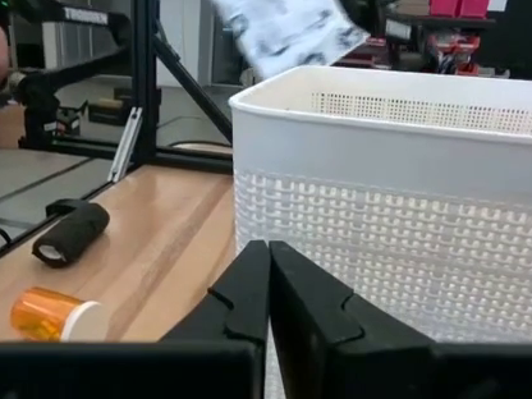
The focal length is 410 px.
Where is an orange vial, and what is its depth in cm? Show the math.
Pixel: (50, 316)
Edge pixels: (10, 314), (105, 314)
Size in pixels = 105 − 10 = 95 px
Real size ≈ 7.5 cm
Depth = focal length × real size ÷ size in pixels = 410 × 7.5 ÷ 95 = 32.4 cm
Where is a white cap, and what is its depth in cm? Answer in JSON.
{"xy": [87, 320], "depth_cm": 31.6}
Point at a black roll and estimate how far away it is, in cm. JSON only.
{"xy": [59, 247], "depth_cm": 43.7}
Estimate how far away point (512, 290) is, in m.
0.143
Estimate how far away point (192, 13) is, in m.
4.564
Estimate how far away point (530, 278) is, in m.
0.139
